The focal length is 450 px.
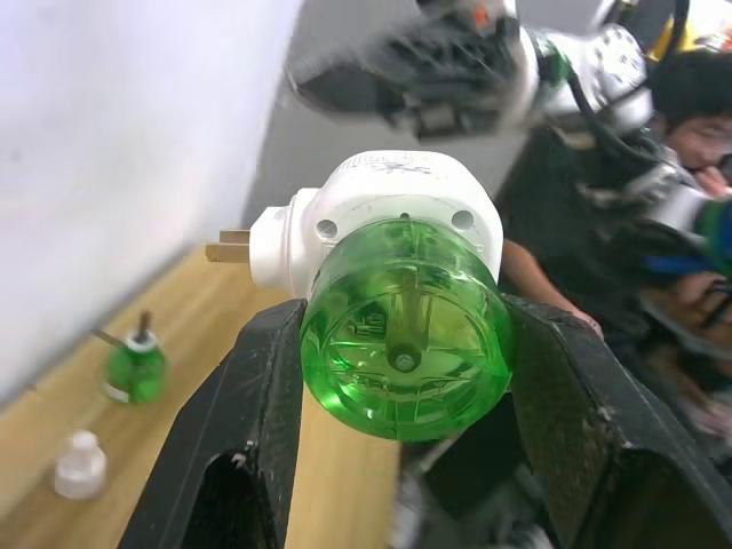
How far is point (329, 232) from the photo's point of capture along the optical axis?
0.383 ft

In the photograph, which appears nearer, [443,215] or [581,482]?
[581,482]

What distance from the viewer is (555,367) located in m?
0.072

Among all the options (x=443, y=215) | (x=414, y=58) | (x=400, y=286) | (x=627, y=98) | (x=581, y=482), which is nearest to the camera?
(x=581, y=482)

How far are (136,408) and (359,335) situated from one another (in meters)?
0.319

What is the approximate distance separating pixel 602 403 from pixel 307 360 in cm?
5.3

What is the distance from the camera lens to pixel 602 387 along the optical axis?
6.3 cm

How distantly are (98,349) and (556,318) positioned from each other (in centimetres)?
39.5

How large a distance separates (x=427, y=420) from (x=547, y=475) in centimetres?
2.7

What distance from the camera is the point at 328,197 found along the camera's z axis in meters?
0.111

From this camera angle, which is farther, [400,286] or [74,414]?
[74,414]

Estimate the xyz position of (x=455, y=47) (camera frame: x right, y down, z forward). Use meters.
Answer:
(0.042, -0.102, 0.205)

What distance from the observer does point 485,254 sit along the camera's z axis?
11.4 centimetres

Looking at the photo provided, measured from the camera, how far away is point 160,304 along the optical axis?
0.448 meters

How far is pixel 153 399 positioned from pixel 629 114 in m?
0.393

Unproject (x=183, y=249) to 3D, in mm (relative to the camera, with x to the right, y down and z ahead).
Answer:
(-217, -27, 548)

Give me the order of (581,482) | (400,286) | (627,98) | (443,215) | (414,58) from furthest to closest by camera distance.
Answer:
(627,98)
(414,58)
(443,215)
(400,286)
(581,482)

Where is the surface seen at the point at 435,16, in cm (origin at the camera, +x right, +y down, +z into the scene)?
(3.3, -11.9, 20.9)

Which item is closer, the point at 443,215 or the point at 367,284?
the point at 367,284

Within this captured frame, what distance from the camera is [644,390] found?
0.063m

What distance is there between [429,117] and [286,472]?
190 millimetres

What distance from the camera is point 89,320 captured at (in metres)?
0.390

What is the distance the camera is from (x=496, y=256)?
0.115 metres
